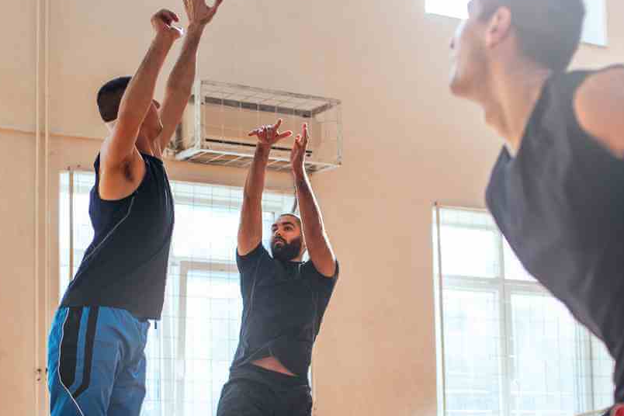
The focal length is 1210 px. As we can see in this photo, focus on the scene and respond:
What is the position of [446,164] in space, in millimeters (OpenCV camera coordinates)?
(884, -282, 8040)

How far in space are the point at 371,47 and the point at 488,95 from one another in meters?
6.36

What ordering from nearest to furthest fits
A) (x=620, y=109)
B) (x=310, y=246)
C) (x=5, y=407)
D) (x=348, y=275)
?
(x=620, y=109)
(x=310, y=246)
(x=5, y=407)
(x=348, y=275)

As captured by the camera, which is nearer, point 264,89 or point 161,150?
point 161,150

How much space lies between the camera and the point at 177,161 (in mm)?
7177

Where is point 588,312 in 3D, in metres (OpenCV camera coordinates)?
(0.34, 0.13, 1.51)

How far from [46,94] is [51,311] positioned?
1206mm

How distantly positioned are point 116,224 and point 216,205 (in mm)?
3987

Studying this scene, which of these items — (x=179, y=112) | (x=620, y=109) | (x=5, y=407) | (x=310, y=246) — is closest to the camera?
(x=620, y=109)

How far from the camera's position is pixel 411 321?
7680 millimetres

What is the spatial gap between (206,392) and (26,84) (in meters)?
2.02

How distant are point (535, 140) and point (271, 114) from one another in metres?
5.89

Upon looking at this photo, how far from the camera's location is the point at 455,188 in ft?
26.4

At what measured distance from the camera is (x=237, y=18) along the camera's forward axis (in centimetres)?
744

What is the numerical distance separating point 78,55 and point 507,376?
3.53 m

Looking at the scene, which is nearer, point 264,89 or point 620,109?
point 620,109

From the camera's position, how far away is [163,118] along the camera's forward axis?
350 centimetres

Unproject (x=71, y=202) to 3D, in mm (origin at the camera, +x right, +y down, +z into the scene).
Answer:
(-1311, -30, 6589)

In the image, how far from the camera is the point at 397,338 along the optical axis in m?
7.60

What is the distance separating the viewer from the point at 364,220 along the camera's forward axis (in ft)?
25.0

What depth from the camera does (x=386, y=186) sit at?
776 cm

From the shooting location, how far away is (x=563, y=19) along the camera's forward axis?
1.57 m
